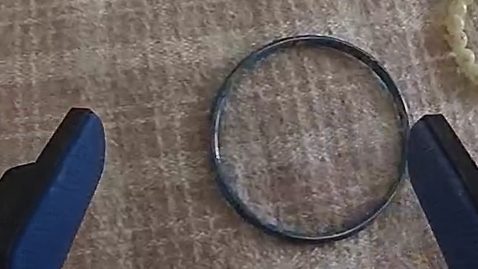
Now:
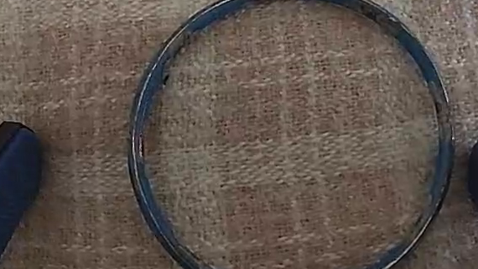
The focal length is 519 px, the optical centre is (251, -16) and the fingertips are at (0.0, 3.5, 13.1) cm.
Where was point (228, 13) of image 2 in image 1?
[258, 57]
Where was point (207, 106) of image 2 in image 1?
[250, 115]
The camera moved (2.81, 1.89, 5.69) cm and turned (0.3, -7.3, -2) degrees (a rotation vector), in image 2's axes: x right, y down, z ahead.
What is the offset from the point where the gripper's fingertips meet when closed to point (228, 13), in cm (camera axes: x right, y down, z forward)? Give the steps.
In image 1: (258, 57)
Lens distortion: small
Without the rotation = (258, 57) rotated by (-0.3, 7.3, 2) degrees = (322, 62)
Parallax in x = 322 − 228 = 94 px
Pixels from centre = 322 − 251 = 71 px
Depth = (focal length × move right − pixels from centre × move ahead) / parallax = (519 × 2.81 − 71 × 5.69) / 94 = (1458.39 − 403.99) / 94 = 1054.4 / 94 = 11.2 cm
Right of the camera = (x − centre x) × depth / focal length = (228 − 251) × 11.2 / 519 = -0.5 cm
Down from the camera = (y − centre y) × depth / focal length = (13 − (-16)) × 11.2 / 519 = 0.6 cm
From the fingertips = (right, down, depth) − fingertips = (-0.5, 0.6, 11.2) − (0.0, 3.5, 13.1) = (-0.5, -2.9, -1.9) cm
Between the fingers? no
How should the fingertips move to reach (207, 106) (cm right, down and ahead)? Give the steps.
In image 1: (250, 115)
Lens distortion: small
Without the rotation = (250, 115) rotated by (-0.3, 7.3, 2) degrees = (312, 120)
Parallax in x = 312 − 207 = 105 px
Pixels from centre = 312 − 251 = 61 px
Depth = (focal length × move right − pixels from centre × move ahead) / parallax = (519 × 2.81 − 61 × 5.69) / 105 = (1458.39 − 347.09) / 105 = 1111.3 / 105 = 10.6 cm
Right of the camera = (x − centre x) × depth / focal length = (207 − 251) × 10.6 / 519 = -0.9 cm
Down from the camera = (y − centre y) × depth / focal length = (106 − (-16)) × 10.6 / 519 = 2.5 cm
From the fingertips = (right, down, depth) − fingertips = (-0.9, 2.5, 10.6) − (0.0, 3.5, 13.1) = (-0.9, -1.0, -2.5) cm
Between the fingers? maybe
